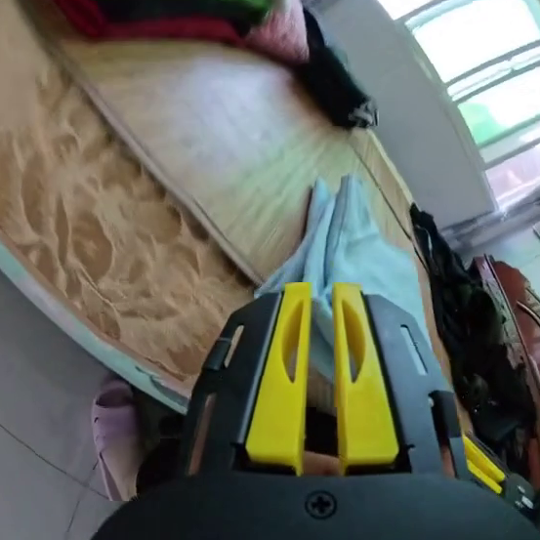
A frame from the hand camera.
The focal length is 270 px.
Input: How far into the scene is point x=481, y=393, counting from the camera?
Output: 43.5in
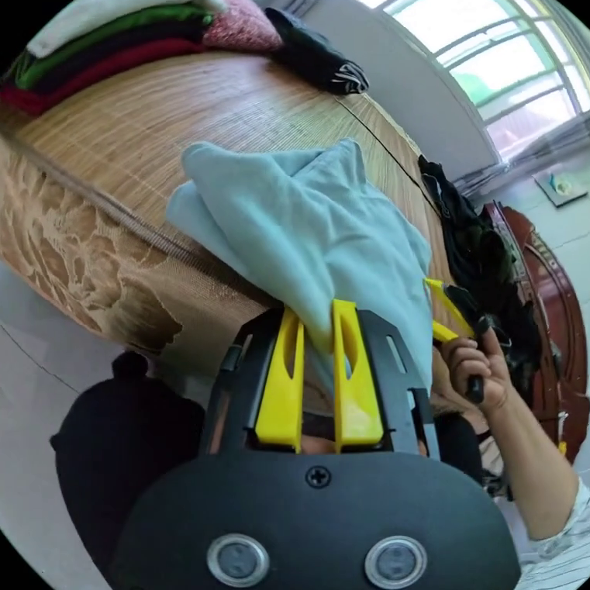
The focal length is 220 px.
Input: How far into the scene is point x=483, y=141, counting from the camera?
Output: 85.8in
